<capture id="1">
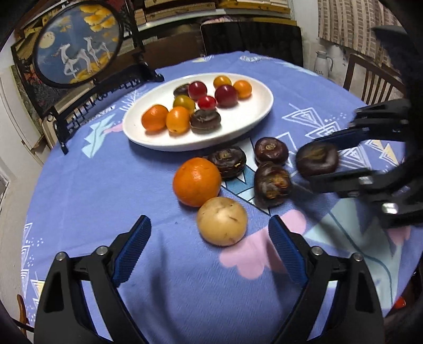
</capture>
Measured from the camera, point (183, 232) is 14.4 cm away.
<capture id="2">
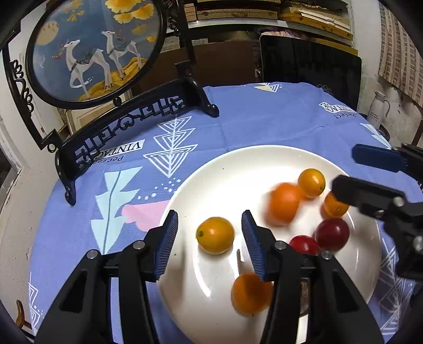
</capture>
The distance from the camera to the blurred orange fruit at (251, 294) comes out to 9.7 cm.
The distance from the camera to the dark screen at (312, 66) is 75.5 cm.
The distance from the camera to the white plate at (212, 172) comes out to 20.0 cm.
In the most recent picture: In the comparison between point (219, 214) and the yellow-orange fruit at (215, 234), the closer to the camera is the yellow-orange fruit at (215, 234).
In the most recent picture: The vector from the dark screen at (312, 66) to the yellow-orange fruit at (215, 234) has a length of 121.7 cm.
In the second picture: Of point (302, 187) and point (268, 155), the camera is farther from point (268, 155).
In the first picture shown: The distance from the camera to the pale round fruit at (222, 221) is 11.4 cm.
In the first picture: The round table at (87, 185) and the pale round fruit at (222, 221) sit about 22.6 cm from each other.
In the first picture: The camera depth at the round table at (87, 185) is 20.8 cm.
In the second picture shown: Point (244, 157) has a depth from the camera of 21.1 cm.
